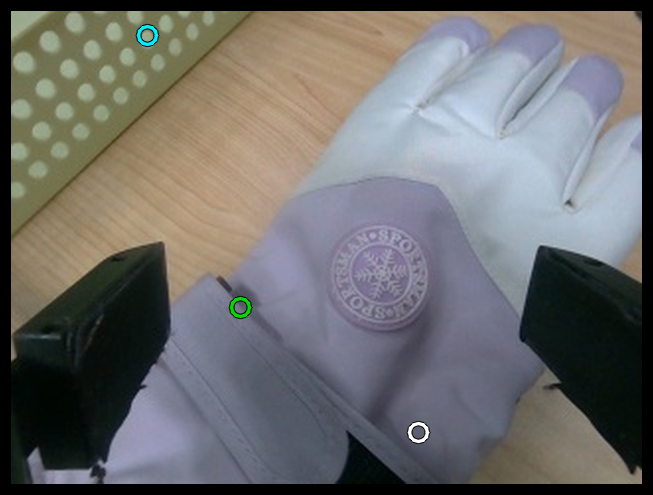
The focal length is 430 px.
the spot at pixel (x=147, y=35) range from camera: 0.227 m
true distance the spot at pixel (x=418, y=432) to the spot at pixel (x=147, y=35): 0.233 m
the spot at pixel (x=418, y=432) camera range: 0.117 m
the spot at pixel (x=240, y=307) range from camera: 0.130 m
